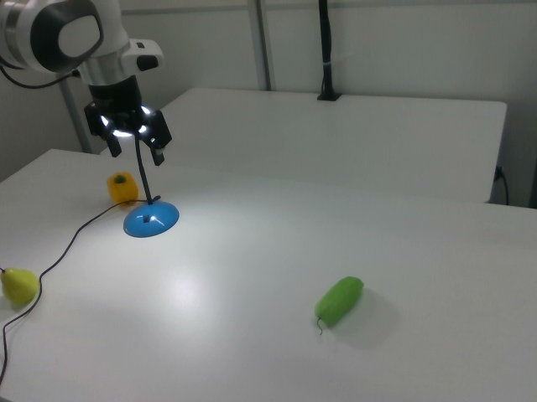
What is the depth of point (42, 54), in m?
0.645
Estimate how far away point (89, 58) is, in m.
0.742
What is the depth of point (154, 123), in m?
0.826
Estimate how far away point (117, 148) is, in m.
0.926
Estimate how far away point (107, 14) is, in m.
0.719
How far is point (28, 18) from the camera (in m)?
0.632
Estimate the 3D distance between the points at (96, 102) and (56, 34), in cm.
17.8
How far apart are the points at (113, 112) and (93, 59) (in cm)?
9.5
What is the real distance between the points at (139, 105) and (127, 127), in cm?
4.3
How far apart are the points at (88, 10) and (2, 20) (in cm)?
10.7
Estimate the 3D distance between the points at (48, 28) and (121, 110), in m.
0.193
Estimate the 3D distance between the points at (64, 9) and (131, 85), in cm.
17.1
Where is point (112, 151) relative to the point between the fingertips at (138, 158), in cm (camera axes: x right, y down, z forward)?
-4.6, -1.3, -0.2
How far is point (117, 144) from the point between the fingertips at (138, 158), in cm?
4.8
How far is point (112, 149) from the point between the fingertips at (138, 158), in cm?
5.0
